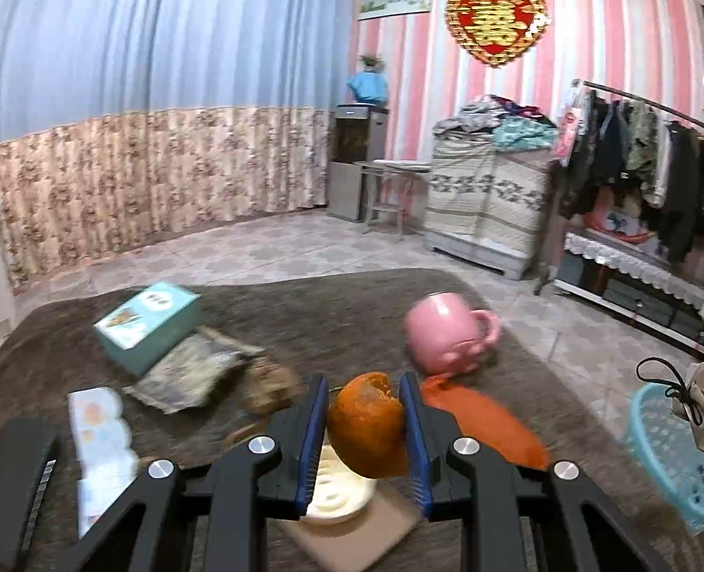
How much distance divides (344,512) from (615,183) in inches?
76.61

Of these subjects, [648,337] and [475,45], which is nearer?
[648,337]

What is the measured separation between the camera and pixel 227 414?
0.268m

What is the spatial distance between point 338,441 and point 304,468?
0.118 feet

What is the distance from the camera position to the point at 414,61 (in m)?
2.338

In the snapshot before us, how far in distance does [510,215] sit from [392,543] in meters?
1.988

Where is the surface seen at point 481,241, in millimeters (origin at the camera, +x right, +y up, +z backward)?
(814, 287, -1997)

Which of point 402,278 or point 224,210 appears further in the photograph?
point 224,210

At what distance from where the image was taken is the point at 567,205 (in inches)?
59.31

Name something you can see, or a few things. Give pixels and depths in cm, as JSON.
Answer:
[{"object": "worktop", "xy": [309, 314], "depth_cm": 41.1}]

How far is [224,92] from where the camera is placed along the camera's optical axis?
6.732 ft

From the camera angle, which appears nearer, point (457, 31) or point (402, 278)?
point (402, 278)

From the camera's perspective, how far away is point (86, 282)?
5.040ft

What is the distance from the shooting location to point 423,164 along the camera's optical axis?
229.2 cm

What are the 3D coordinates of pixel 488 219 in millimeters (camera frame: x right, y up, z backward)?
(842, 419, -1923)

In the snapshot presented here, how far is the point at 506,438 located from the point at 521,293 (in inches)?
69.82

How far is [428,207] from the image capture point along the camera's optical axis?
220.4 cm

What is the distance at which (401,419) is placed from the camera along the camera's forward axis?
101mm
